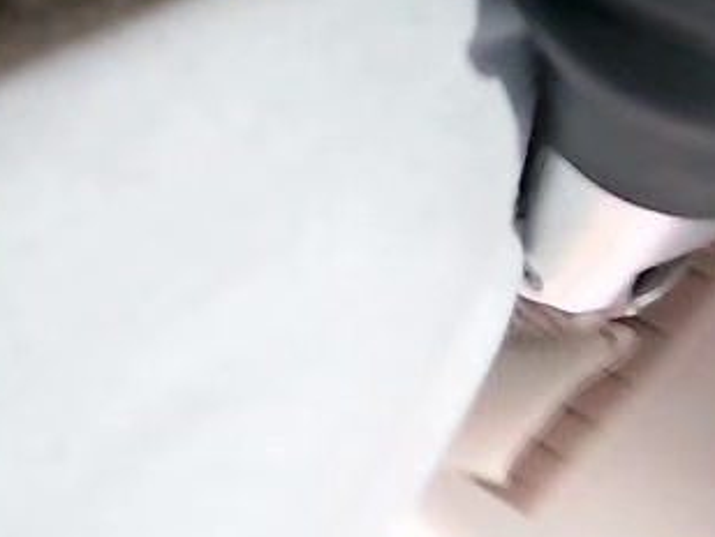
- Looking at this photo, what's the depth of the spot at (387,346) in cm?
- The camera is 14.5 centimeters from the spot at (387,346).
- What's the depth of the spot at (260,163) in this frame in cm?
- 10.3 centimeters.
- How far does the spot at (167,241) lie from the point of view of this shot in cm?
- Roughly 9.8 centimeters.
